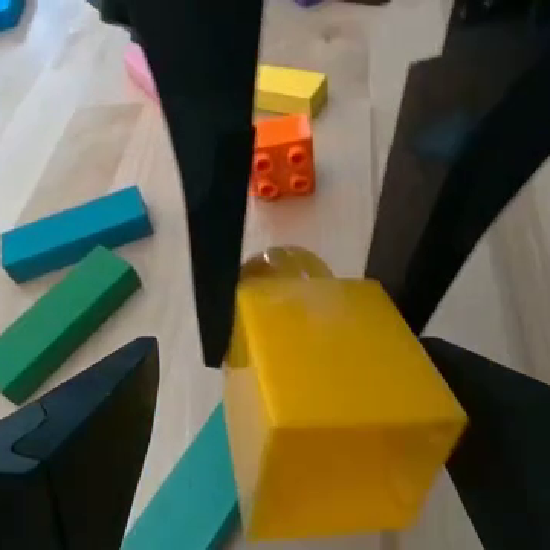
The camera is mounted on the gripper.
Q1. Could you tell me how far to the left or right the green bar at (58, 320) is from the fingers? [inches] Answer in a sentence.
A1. Lining my fingers up with the green bar at (58, 320) takes a sideways move of 3.4 inches left.

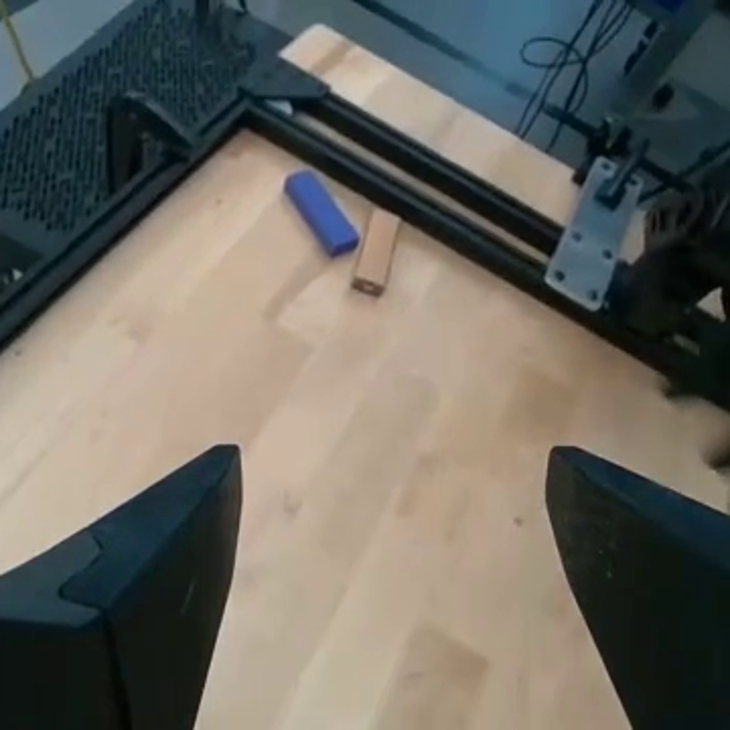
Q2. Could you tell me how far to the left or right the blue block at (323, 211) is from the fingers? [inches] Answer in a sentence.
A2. Lining my fingers up with the blue block at (323, 211) takes a sideways move of 0.7 inches left.

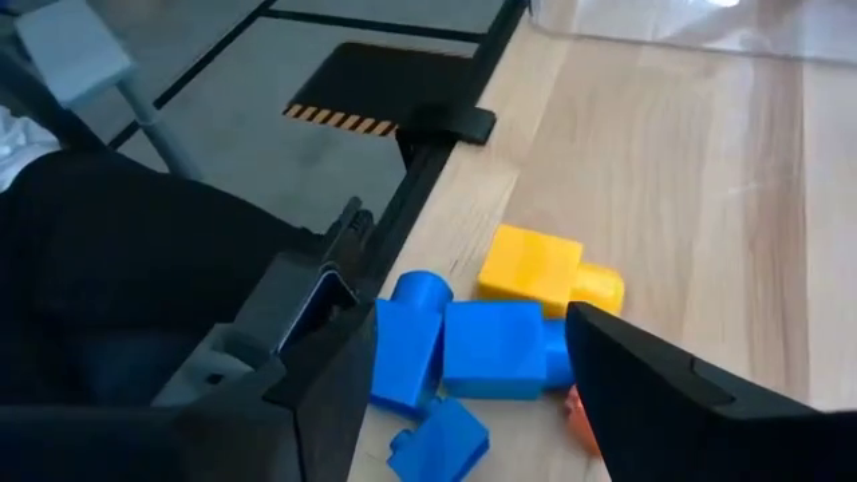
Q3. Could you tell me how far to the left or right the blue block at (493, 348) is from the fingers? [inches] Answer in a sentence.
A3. Lining my fingers up with the blue block at (493, 348) takes a sideways move of 0.5 inches right.

